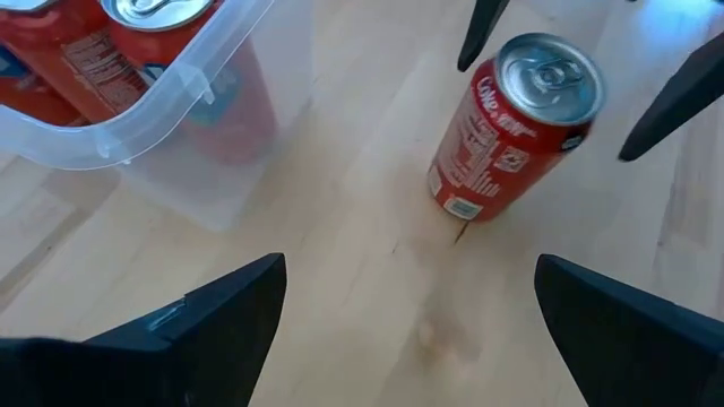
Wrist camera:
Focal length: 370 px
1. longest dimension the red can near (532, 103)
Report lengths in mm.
120 millimeters.
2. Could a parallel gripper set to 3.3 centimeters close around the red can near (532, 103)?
No.
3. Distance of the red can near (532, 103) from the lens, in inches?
6.5 inches.
